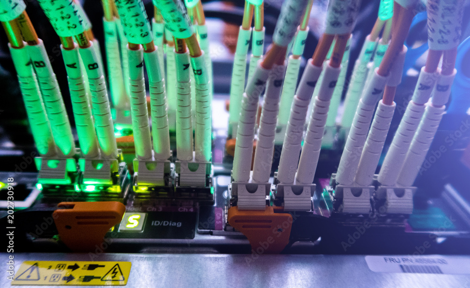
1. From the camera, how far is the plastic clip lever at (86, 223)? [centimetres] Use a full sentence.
Looking through the camera, the plastic clip lever at (86, 223) is about 12.2 cm away.
